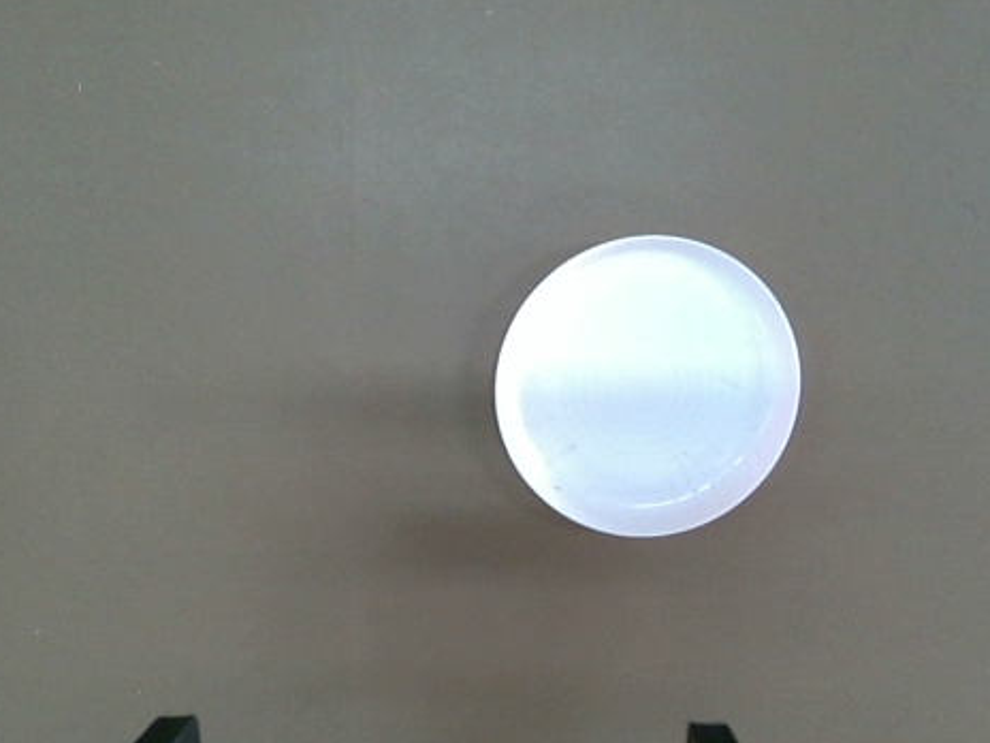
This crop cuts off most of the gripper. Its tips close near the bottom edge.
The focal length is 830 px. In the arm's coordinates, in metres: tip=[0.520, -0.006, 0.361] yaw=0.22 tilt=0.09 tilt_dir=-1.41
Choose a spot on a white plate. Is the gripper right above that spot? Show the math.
White plate: pixel (649, 378)
Where the gripper would land: (484, 417)
Error right in the image ≈ 0.102 m
Error up in the image ≈ 0.024 m
Image right, in the arm's axes = (cos(yaw), sin(yaw)) = (cos(0.22), sin(0.22)) = (0.976, 0.218)
Image up, in the arm's axes = (-sin(yaw), cos(yaw)) = (-0.218, 0.976)
Move = error right * image right + error up * image up = 0.102 * (0.976, 0.218) + 0.024 * (-0.218, 0.976) = (0.094, 0.046) m
New position = tip + move = (0.520, -0.006) + (0.094, 0.046) = (0.614, 0.040) m
Length of the move = sqrt(0.094^2 + 0.046^2) = 0.105 m
Lined up (within 0.02 m)? 0.105 >= 0.02, so no
